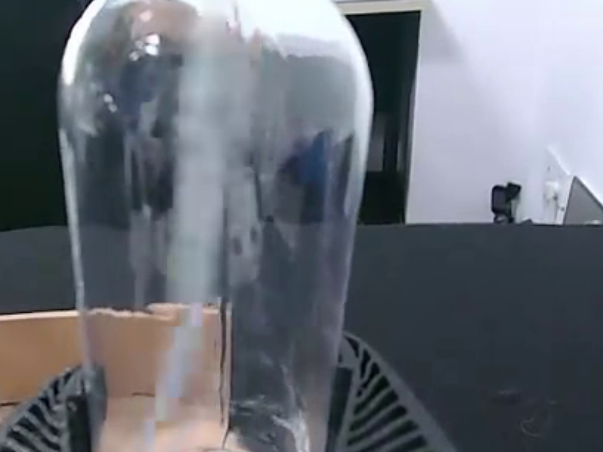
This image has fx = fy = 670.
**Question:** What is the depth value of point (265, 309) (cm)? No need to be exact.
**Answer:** 10cm or so.

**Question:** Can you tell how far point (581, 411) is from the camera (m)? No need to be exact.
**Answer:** Approximately 0.31m.

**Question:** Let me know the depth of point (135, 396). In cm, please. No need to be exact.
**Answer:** Point (135, 396) sits about 11cm away.

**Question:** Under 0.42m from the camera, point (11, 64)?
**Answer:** no

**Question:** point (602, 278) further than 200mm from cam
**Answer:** yes

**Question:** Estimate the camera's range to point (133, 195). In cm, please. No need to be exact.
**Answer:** About 10cm.

